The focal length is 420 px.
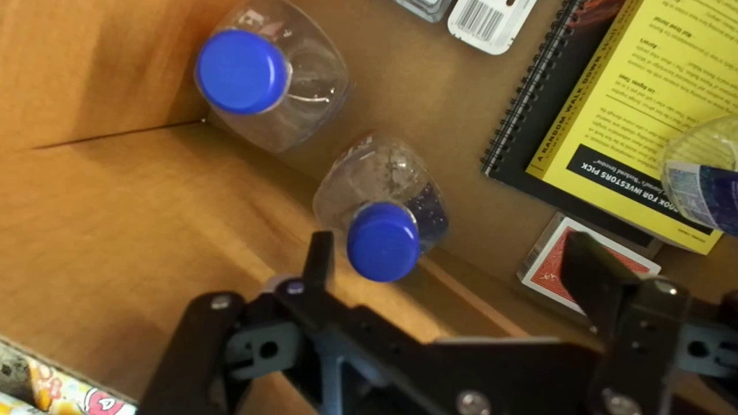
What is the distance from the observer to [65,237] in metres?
0.14

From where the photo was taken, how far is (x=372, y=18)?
31.2 centimetres

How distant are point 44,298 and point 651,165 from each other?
34.0 cm

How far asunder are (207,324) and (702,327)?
125 millimetres

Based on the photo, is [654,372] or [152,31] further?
[152,31]

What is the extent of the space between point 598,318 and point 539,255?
0.22m

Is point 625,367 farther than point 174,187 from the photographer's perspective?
No

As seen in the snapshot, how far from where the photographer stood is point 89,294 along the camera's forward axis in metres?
0.12

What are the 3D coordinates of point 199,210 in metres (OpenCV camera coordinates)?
(-0.081, 0.001, 0.199)

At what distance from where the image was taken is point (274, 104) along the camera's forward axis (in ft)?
0.54

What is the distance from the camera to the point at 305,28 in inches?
7.57

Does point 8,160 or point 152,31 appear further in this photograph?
point 152,31

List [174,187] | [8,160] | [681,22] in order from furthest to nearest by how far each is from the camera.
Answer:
[681,22]
[174,187]
[8,160]

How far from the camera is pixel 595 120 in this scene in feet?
0.95

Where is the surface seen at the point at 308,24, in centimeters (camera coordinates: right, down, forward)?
(-2.9, -8.4, 19.4)

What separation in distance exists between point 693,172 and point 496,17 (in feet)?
0.52

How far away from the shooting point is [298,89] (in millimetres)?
186

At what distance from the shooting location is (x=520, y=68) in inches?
12.48

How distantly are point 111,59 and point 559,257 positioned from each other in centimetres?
32.6

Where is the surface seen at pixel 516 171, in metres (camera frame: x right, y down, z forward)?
(0.113, -0.029, 0.331)

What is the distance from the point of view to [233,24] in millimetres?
192

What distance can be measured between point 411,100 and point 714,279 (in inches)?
9.88

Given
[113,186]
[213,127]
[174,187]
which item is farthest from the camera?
[213,127]
